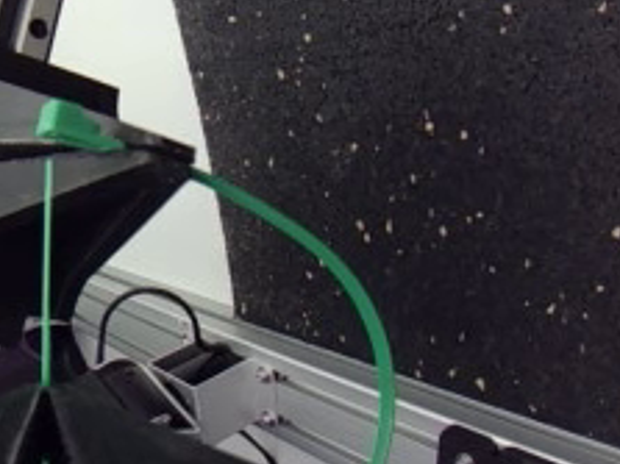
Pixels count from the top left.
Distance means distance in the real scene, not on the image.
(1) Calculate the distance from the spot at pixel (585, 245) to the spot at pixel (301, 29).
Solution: 0.205 m
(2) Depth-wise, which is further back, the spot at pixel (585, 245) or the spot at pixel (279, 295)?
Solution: the spot at pixel (279, 295)
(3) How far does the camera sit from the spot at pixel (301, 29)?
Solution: 0.373 m
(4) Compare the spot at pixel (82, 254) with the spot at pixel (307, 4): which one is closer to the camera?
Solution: the spot at pixel (82, 254)
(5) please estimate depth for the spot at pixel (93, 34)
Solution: 0.559 m
